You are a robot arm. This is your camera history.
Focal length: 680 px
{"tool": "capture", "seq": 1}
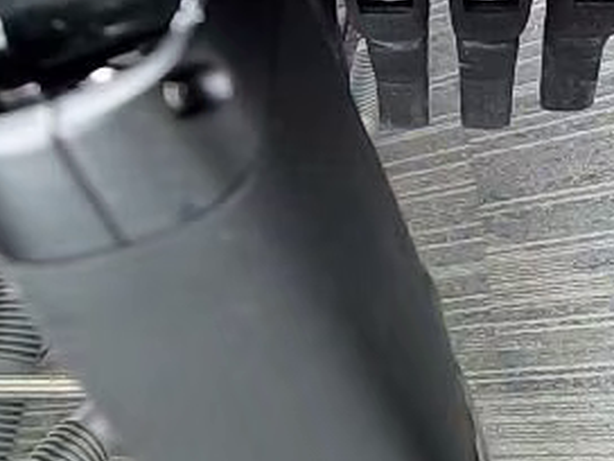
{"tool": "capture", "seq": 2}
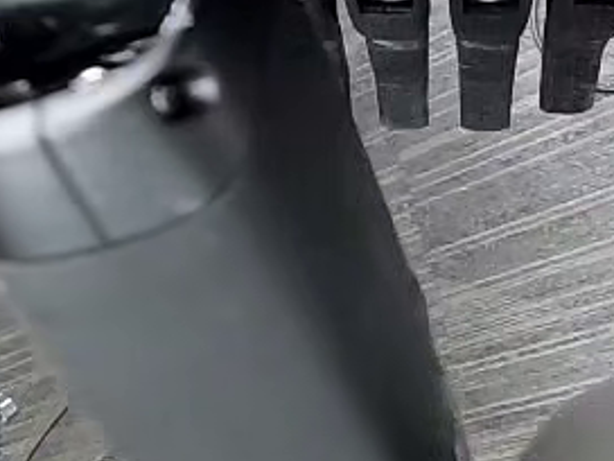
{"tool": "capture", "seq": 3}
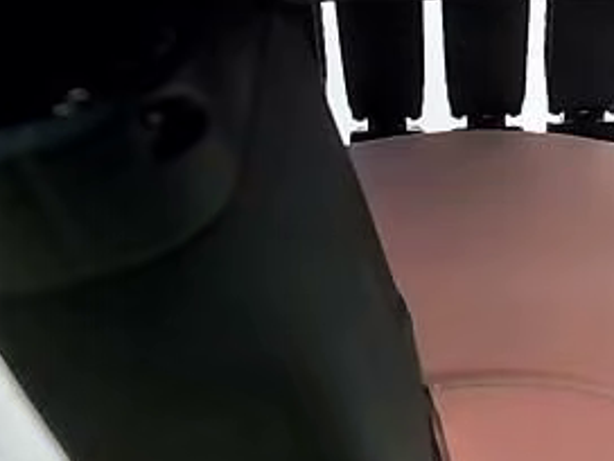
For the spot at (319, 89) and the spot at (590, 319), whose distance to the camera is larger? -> The spot at (590, 319)
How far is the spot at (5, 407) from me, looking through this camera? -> 65.9 centimetres
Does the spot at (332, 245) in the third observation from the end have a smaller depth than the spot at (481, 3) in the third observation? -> Yes
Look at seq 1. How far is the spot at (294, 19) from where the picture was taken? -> 6.1 centimetres
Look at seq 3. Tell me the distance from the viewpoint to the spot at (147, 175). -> 5.0 centimetres
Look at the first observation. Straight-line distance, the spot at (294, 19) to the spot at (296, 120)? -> 1.0 centimetres
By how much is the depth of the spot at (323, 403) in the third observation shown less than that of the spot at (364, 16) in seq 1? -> 5.4 centimetres
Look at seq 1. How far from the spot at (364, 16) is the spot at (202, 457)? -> 7.9 centimetres
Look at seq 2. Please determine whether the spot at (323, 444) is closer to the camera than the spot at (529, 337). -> Yes
